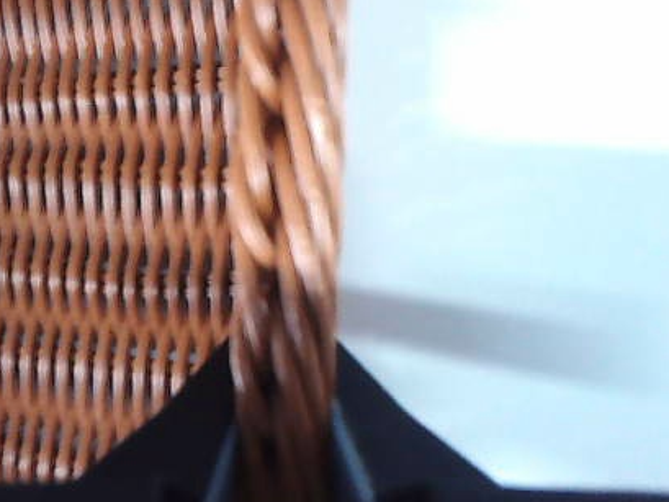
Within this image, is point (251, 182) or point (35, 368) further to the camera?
point (35, 368)

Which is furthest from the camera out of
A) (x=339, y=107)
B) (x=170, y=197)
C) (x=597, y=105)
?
(x=170, y=197)

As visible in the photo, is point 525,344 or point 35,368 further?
point 35,368

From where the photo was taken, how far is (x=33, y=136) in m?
0.190

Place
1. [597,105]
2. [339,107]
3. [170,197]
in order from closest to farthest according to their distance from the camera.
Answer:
[339,107] → [597,105] → [170,197]

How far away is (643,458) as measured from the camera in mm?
158

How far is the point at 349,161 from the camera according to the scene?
17.1 cm

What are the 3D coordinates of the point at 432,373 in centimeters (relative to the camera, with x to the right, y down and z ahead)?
(2.1, 2.7, 16.7)

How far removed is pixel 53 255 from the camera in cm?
18.8

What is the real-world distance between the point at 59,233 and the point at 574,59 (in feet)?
0.427

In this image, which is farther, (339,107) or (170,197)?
(170,197)

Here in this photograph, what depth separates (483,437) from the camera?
0.164 meters

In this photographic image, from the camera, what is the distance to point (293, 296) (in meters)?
0.091

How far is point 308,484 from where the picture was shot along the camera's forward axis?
0.095 metres

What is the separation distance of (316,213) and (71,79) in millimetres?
125

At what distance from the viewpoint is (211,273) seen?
176 millimetres

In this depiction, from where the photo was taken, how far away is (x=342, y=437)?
0.302ft

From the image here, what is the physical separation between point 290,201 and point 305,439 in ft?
0.097

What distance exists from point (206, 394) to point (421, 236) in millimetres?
78

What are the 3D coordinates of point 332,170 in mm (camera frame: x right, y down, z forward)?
(0, -10, 90)

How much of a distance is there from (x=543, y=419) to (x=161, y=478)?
10.3cm

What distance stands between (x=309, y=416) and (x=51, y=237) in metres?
0.121

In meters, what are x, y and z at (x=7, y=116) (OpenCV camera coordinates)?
(-0.089, -0.036, 0.193)
